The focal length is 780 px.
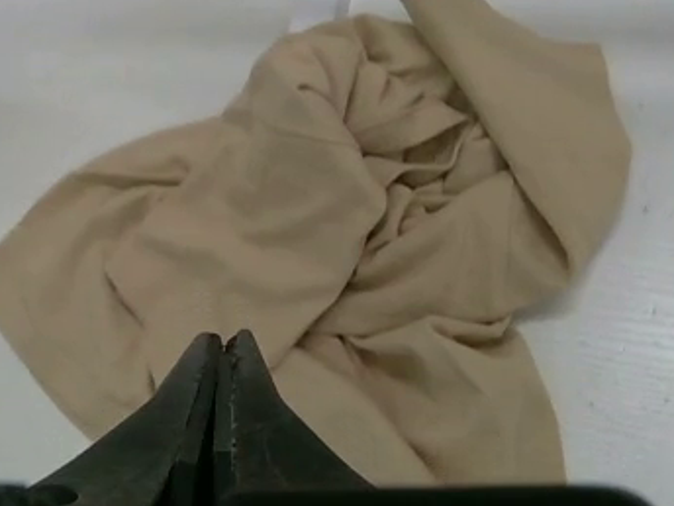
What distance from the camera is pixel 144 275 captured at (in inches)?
18.00

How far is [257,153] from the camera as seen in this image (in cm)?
39.8

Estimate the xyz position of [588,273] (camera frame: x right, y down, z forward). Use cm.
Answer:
(12.2, 1.0, 39.4)

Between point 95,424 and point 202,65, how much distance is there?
0.837 ft

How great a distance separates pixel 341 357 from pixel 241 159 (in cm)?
11.9

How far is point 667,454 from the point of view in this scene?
1.157ft

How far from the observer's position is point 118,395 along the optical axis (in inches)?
17.38

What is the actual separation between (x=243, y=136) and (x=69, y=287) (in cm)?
16.5

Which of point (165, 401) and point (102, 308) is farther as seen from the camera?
point (102, 308)

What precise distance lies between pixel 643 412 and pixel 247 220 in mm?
216

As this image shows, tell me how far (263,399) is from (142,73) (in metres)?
0.49

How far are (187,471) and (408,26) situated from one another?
383mm

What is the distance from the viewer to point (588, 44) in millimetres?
436

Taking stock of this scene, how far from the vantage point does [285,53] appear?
373mm

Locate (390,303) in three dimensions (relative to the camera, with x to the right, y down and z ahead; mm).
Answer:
(26, 25, 389)

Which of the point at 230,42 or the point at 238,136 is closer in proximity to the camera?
the point at 238,136

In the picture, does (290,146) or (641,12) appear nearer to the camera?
(290,146)

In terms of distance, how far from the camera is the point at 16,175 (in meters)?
0.56

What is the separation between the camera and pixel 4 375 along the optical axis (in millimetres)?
494

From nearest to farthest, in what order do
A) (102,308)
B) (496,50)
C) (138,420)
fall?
(138,420) → (496,50) → (102,308)

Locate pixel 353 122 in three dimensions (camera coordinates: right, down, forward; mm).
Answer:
(8, -65, 391)

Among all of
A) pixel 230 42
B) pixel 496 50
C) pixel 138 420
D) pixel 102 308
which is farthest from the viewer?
pixel 230 42

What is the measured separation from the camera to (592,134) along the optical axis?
0.39m
